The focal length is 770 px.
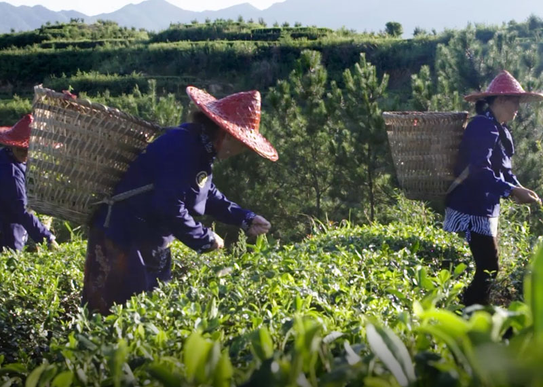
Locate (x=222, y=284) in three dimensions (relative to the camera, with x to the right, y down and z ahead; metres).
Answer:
(-0.18, 0.34, 2.88)

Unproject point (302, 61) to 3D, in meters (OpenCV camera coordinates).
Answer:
(0.36, -1.55, 9.11)

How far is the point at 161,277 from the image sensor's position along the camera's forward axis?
3.61 m

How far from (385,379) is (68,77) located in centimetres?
3184

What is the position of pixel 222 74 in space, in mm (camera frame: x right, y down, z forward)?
(-2038, -4934, 32094)

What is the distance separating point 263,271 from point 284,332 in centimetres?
130

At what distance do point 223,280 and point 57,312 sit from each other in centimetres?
112

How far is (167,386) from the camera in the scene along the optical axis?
1272 mm

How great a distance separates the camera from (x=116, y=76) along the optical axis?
101 ft

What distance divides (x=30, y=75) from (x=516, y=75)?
3025cm

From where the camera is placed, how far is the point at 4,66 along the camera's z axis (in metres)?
34.4

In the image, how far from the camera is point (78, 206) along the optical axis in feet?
11.2

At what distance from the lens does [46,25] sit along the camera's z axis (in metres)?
45.1

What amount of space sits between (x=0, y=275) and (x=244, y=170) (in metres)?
5.77

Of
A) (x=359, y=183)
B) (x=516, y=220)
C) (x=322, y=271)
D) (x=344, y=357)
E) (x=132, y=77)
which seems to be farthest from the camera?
(x=132, y=77)

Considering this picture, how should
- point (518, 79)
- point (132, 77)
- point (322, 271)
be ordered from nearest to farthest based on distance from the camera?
point (322, 271)
point (518, 79)
point (132, 77)

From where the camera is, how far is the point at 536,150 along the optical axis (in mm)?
7449

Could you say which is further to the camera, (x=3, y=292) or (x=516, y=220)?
(x=516, y=220)

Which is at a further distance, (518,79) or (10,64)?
(10,64)

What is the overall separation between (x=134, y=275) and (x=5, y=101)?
2559 cm

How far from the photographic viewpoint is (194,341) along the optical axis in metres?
1.18

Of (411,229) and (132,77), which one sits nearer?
(411,229)

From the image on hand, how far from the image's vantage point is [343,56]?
3088cm
